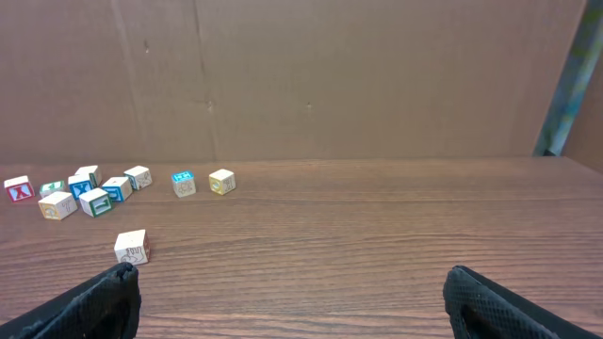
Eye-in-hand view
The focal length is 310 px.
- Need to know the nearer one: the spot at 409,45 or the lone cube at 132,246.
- the lone cube at 132,246
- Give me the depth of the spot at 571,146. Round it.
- about 64 cm
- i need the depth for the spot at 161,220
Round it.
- about 44 cm
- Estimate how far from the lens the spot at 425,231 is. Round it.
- about 41 cm
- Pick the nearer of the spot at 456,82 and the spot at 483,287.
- the spot at 483,287
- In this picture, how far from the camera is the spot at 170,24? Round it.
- about 53 cm
